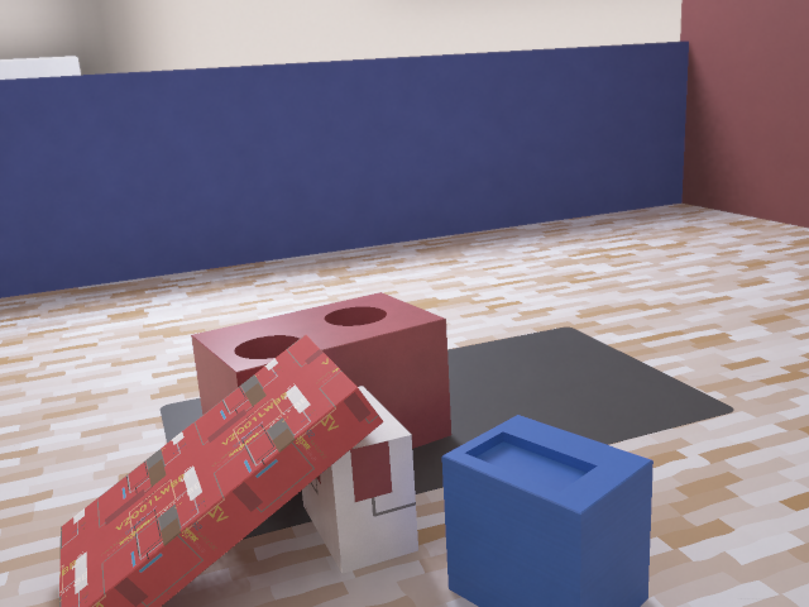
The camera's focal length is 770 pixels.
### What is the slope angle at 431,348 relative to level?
90°

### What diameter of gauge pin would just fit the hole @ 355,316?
40 mm

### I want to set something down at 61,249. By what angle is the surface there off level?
90°

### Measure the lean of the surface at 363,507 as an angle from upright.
0°

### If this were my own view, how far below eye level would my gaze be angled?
17°

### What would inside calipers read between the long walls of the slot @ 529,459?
26 mm

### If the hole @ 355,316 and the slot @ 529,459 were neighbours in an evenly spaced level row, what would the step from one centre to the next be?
194 mm

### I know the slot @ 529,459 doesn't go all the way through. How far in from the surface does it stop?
5 mm

